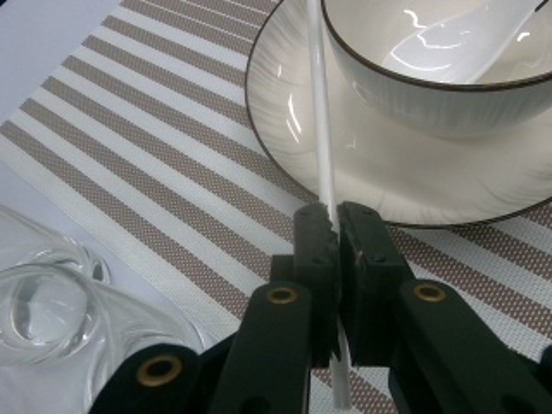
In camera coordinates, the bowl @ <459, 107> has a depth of 127 mm.
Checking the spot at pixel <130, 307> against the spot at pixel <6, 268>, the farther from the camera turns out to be the spot at pixel <6, 268>.
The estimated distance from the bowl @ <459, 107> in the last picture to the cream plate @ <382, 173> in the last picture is 64 mm.
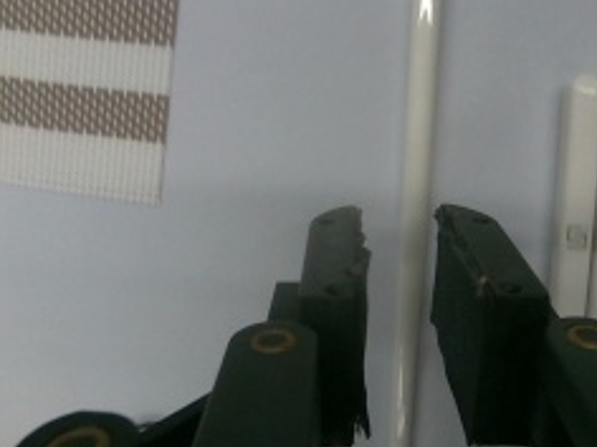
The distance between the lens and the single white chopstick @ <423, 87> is 120 mm.
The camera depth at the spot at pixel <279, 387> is 62 mm.
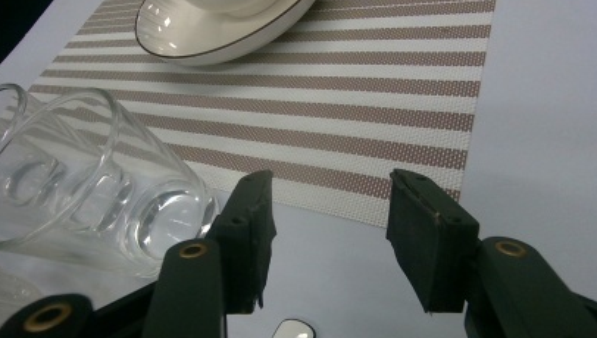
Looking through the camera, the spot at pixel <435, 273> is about 72 mm away.
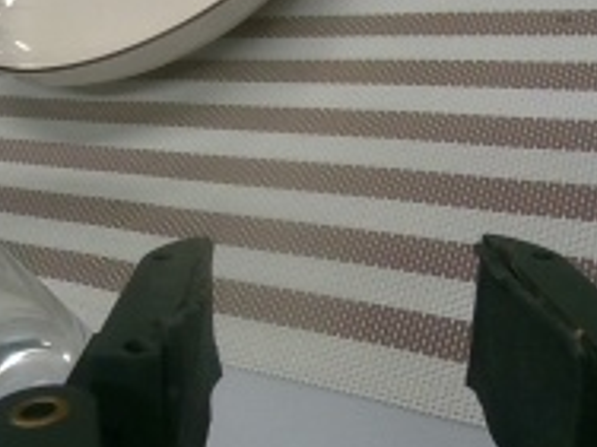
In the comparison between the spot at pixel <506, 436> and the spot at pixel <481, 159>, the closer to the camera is the spot at pixel <506, 436>.
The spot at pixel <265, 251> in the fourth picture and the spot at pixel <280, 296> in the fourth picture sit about 17 mm from each other.
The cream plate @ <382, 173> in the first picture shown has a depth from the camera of 187 mm.
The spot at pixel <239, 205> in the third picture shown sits 83 mm from the camera.
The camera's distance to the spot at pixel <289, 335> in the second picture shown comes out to 72 mm.
